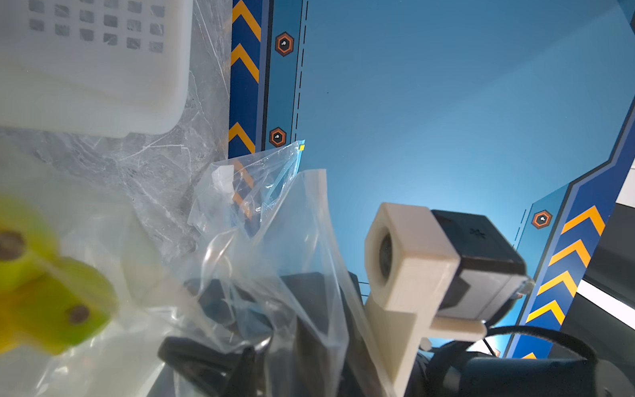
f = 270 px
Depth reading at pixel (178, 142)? 387 millimeters.
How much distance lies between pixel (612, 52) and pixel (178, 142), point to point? 895 millimeters.
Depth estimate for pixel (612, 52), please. 641 millimeters.
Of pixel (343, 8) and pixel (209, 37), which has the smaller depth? Pixel (209, 37).
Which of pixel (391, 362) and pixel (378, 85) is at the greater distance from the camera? Pixel (378, 85).
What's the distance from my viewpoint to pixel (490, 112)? 667 millimeters.
